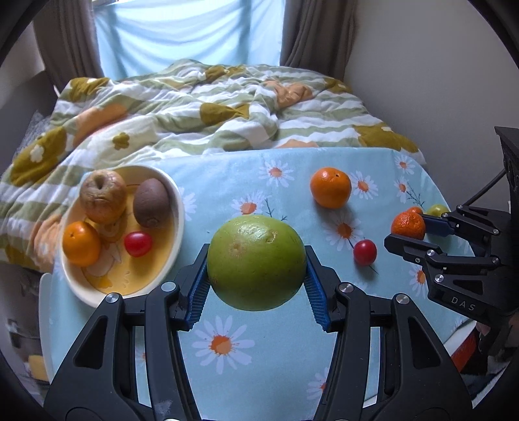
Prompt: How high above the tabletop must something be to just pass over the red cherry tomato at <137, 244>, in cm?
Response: 3.3

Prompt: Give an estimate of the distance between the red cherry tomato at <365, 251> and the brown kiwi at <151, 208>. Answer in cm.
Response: 25.4

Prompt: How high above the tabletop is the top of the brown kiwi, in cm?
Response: 4.4

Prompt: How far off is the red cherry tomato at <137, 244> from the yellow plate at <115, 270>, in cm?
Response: 5.5

